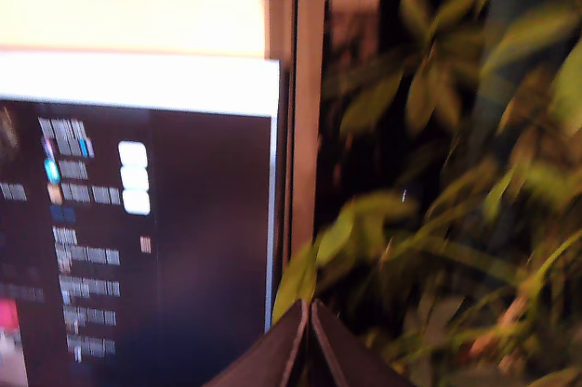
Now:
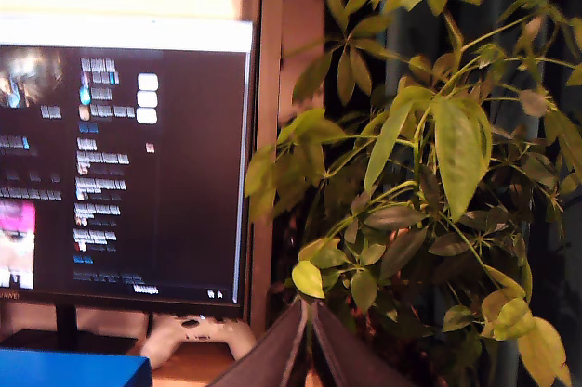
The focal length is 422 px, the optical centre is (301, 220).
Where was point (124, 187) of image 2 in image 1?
[117, 291]
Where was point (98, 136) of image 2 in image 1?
[77, 227]
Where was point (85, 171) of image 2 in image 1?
[67, 270]
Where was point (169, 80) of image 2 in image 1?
[162, 152]
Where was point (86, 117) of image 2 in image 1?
[59, 201]
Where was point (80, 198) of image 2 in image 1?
[66, 301]
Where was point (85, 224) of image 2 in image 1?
[76, 331]
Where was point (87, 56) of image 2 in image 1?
[46, 115]
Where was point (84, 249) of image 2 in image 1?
[80, 360]
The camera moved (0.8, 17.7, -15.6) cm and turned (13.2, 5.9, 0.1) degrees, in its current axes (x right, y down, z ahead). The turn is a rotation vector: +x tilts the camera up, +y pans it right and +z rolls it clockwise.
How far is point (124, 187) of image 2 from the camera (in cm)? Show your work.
In image 1: (117, 291)
Lens distortion: small
Corrected for the turn = (117, 291) rotated by (-13.2, -5.9, -0.1) degrees = (47, 405)
Parallax in y = 405 - 187 = 218 px
Pixels from centre = 405 - 220 = 185 px
Depth = (focal length × move down - pixels from centre × move ahead) / parallax = (422 × 17.7 - 185 × (-15.6)) / 218 = (7469.4 - (-2886)) / 218 = 10355.4 / 218 = 47.5 cm
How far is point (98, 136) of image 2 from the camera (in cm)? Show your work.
In image 1: (77, 227)
Lens distortion: small
Corrected for the turn = (77, 227) rotated by (-13.2, -5.9, -0.1) degrees = (9, 331)
Parallax in y = 331 - 136 = 195 px
Pixels from centre = 331 - 220 = 111 px
Depth = (focal length × move down - pixels from centre × move ahead) / parallax = (422 × 17.7 - 111 × (-15.6)) / 195 = (7469.4 - (-1731.6)) / 195 = 9201 / 195 = 47.2 cm
